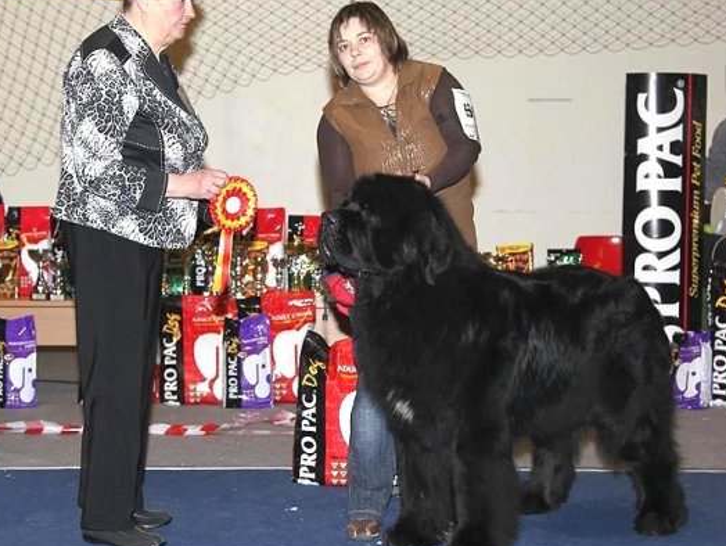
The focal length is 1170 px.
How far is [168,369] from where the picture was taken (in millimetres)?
6237

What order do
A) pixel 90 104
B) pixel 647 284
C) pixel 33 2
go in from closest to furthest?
1. pixel 90 104
2. pixel 647 284
3. pixel 33 2

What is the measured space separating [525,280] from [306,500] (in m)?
1.23

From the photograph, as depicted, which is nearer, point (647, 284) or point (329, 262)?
point (329, 262)

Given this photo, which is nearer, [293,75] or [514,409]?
[514,409]

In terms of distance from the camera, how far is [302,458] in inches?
176

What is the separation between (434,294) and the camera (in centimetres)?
332

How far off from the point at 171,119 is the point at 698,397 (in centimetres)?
362

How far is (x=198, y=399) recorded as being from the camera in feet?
20.5

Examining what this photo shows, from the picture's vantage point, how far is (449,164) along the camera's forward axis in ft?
11.8

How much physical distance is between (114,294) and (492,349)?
1106 mm

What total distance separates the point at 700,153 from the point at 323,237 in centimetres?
326

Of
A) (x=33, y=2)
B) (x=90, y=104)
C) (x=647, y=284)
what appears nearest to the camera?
(x=90, y=104)

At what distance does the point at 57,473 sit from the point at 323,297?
2.03m

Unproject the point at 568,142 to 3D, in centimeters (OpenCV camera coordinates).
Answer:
(146, -93, 825)

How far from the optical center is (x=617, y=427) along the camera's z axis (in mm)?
3770

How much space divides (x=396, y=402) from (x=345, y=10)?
122 centimetres

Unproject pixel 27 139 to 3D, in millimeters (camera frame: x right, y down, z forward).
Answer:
(-2311, -920, 8078)

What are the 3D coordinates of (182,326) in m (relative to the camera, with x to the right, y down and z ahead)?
(-0.96, 0.28, 6.24)

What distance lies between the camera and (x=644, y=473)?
381 cm

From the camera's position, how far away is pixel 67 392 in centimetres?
667

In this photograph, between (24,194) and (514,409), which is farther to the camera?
(24,194)

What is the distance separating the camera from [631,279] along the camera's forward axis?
385 centimetres
